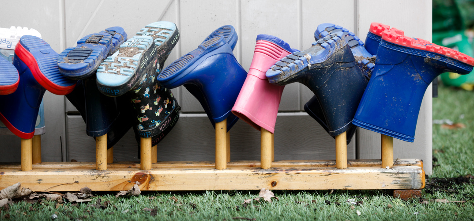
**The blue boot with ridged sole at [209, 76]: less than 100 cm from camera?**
yep

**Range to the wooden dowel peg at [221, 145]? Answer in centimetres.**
83.9

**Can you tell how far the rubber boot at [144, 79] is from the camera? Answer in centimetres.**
77.9

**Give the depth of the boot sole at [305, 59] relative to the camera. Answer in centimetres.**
76.4

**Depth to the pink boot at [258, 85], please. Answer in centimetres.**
80.3

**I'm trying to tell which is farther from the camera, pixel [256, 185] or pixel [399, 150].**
pixel [399, 150]

